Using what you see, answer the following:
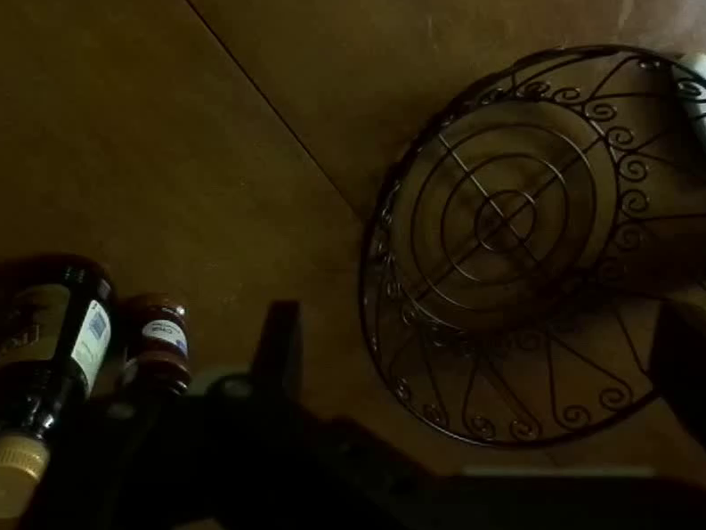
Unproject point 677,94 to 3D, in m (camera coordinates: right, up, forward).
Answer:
(0.268, 0.140, 0.538)

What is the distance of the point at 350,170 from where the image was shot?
0.501 metres

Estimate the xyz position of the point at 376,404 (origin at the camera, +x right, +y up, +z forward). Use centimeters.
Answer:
(2.1, -12.8, 59.8)

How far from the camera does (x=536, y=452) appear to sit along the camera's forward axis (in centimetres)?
68.0

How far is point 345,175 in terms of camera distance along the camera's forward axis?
19.79 inches

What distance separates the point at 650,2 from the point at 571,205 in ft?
0.551

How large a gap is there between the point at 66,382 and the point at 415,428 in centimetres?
35.4

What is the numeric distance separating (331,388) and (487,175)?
228 mm

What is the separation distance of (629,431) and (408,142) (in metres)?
0.423

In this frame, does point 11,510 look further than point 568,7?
No

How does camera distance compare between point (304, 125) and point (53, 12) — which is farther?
point (304, 125)

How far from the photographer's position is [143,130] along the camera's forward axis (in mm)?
453

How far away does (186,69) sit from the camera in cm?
44.3

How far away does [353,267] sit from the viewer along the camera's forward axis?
0.538 meters

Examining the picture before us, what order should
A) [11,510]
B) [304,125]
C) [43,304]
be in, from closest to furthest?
[11,510], [43,304], [304,125]

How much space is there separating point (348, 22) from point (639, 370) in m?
0.448

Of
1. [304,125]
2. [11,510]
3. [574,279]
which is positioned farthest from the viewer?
[574,279]

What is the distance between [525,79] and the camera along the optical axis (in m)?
0.500

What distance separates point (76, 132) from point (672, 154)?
18.92 inches

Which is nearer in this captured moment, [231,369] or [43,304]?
[43,304]

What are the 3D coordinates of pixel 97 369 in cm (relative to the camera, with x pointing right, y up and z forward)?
(-15.7, -6.4, 40.1)

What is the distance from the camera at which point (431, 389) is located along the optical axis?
0.602 m

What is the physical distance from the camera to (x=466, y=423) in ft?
2.030
